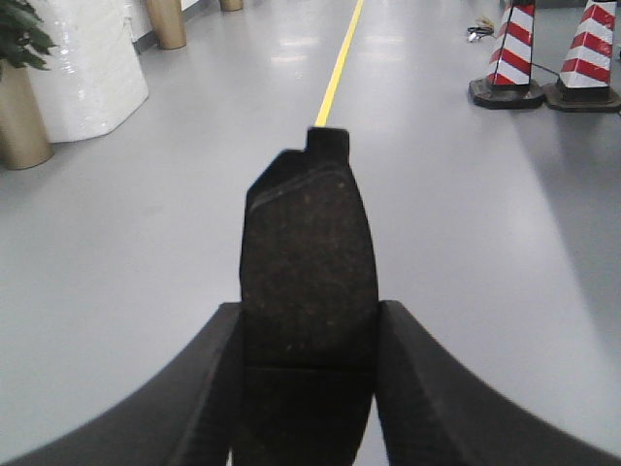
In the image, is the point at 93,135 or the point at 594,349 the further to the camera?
the point at 93,135

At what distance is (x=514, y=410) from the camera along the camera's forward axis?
81 mm

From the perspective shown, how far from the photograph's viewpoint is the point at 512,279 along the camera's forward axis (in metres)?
1.569

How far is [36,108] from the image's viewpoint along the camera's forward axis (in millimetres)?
2435

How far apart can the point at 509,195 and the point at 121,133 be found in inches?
81.82

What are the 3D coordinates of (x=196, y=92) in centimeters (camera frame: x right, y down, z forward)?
(-75.6, -83.6, 320.1)

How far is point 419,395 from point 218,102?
3.084 meters

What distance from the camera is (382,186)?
81.70 inches

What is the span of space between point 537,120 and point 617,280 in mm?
1204

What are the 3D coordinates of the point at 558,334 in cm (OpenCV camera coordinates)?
(71.0, 33.3, 137.8)

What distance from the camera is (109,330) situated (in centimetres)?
150.0

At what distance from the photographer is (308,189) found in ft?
0.415

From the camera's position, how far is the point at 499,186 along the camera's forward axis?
201.7cm

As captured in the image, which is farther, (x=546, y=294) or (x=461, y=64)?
(x=461, y=64)

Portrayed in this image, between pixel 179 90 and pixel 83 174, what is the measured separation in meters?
1.113

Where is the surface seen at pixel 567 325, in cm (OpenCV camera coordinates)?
(74.7, 31.4, 140.2)

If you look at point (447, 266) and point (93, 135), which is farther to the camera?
point (93, 135)

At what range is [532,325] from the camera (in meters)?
1.409

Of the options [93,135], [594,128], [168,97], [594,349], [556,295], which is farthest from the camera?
[168,97]

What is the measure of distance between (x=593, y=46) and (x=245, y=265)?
9.429 feet

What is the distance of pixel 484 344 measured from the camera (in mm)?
1366

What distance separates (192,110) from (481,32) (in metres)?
2.331

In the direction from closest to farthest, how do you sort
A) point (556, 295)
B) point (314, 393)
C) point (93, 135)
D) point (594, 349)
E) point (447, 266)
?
point (314, 393) < point (594, 349) < point (556, 295) < point (447, 266) < point (93, 135)
